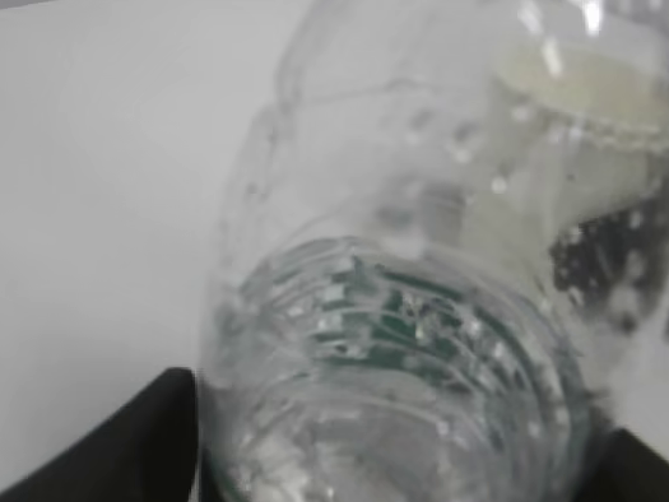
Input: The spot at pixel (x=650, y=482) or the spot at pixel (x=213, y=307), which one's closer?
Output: spot at pixel (x=650, y=482)
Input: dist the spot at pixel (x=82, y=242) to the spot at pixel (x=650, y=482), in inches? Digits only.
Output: 7.9
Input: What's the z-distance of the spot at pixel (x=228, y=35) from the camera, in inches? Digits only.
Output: 16.0
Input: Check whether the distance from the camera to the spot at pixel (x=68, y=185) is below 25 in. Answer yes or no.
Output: yes
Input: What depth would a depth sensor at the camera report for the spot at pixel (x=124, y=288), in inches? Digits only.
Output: 8.5
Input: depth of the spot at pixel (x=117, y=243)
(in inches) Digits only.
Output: 9.2
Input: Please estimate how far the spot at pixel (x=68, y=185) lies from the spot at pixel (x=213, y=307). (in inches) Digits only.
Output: 3.6
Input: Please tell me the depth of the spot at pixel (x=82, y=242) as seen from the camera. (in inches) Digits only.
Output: 9.1
